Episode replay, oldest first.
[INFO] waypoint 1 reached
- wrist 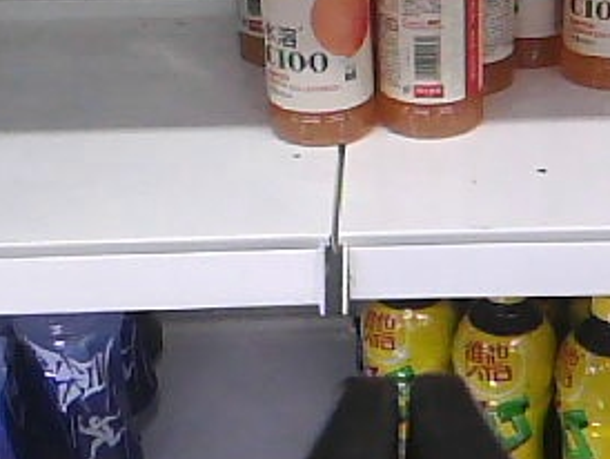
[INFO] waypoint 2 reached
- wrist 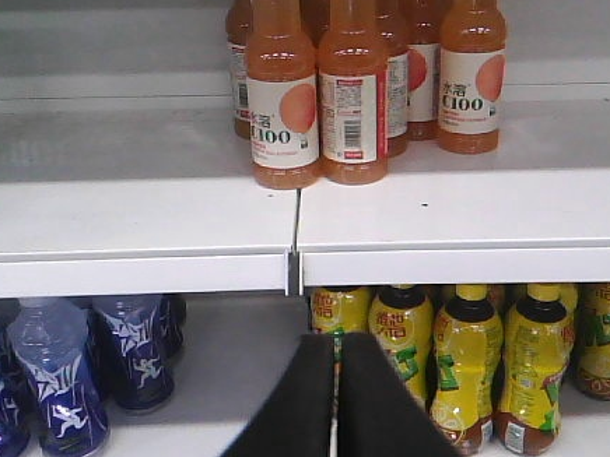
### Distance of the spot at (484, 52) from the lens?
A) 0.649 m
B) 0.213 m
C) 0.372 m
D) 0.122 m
A) 0.649 m

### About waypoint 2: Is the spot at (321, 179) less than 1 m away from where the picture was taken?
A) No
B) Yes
B) Yes

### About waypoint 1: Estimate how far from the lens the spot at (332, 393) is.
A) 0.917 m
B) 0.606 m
A) 0.917 m

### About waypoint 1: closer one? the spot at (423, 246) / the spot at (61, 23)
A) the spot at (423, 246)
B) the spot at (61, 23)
A) the spot at (423, 246)

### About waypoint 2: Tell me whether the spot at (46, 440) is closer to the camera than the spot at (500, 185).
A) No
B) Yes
A) No

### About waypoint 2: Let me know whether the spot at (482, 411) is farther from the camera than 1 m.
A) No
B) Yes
A) No

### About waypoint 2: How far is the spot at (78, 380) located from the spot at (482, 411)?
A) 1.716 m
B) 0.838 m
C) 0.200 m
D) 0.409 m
D) 0.409 m

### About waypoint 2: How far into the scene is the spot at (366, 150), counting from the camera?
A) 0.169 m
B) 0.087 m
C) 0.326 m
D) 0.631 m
D) 0.631 m

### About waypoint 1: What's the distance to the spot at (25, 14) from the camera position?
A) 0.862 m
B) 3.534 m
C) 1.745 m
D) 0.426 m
A) 0.862 m

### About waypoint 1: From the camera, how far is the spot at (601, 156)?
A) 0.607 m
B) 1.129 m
A) 0.607 m

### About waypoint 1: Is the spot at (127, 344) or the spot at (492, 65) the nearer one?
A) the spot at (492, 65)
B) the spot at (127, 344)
A) the spot at (492, 65)

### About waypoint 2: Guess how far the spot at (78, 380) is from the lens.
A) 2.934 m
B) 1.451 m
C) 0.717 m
C) 0.717 m

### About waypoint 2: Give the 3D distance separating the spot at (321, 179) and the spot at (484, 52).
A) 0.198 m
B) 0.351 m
A) 0.198 m

